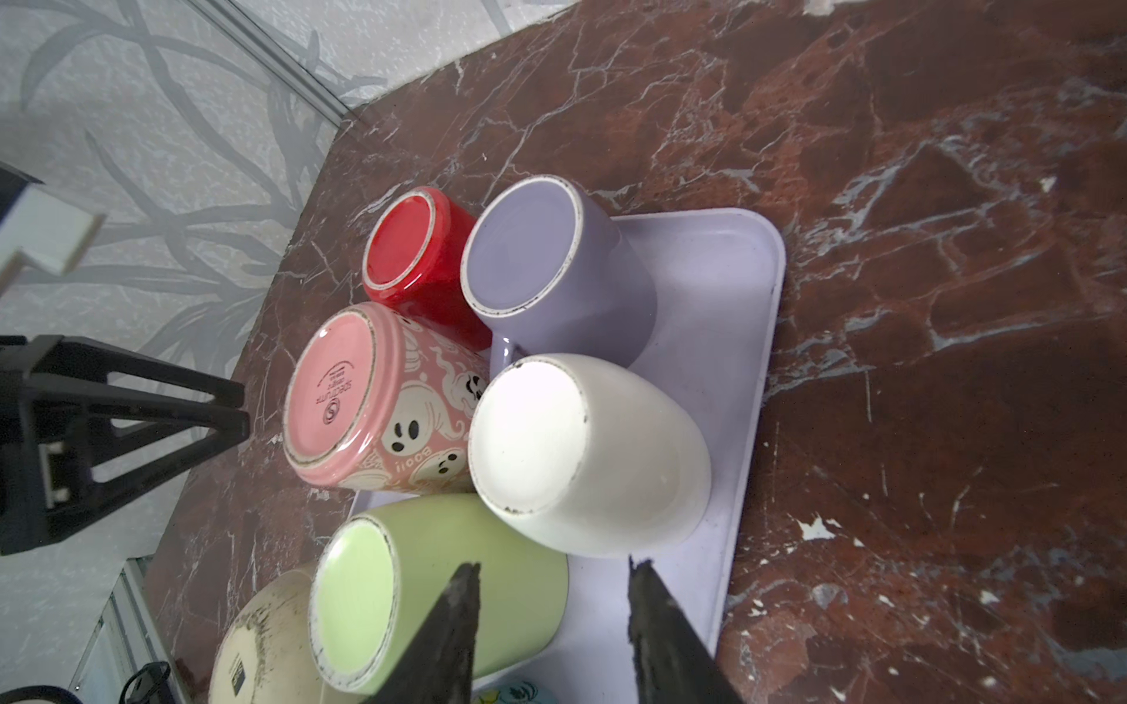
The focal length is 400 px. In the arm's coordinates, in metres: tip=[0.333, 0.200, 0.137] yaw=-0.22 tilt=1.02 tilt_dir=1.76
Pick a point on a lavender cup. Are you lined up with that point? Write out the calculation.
Lavender cup: pixel (557, 282)
Where the gripper would land if it went straight down: (684, 564)
Gap right in the picture ≈ -0.016 m
Gap up in the picture ≈ 0.106 m
Picture right, in the arm's axes = (cos(yaw), sin(yaw)) = (cos(-0.22), sin(-0.22)) = (0.976, -0.218)
Picture up, in the arm's axes = (-sin(yaw), cos(yaw)) = (0.218, 0.976)
Move = gap right × picture right + gap up × picture up = -0.016 × (0.976, -0.218) + 0.106 × (0.218, 0.976) = (0.007, 0.107) m
New position = tip + move = (0.333, 0.200) + (0.007, 0.107) = (0.340, 0.307) m
Distance to move = √(0.007² + 0.107²) = 0.107 m
Lined up (within 0.02 m)? 0.107 ≥ 0.02, so no
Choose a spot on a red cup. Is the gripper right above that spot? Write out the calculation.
Red cup: pixel (420, 233)
Where the gripper would land if it went straight down: (684, 564)
Gap right in the picture ≈ -0.114 m
Gap up in the picture ≈ 0.177 m
Picture right, in the arm's axes = (cos(yaw), sin(yaw)) = (cos(-0.22), sin(-0.22)) = (0.976, -0.218)
Picture up, in the arm's axes = (-sin(yaw), cos(yaw)) = (0.218, 0.976)
Move = gap right × picture right + gap up × picture up = -0.114 × (0.976, -0.218) + 0.177 × (0.218, 0.976) = (-0.073, 0.198) m
New position = tip + move = (0.333, 0.200) + (-0.073, 0.198) = (0.260, 0.398) m
Distance to move = √((-0.073)² + 0.198²) = 0.211 m
Lined up (within 0.02 m)? 0.211 ≥ 0.02, so no
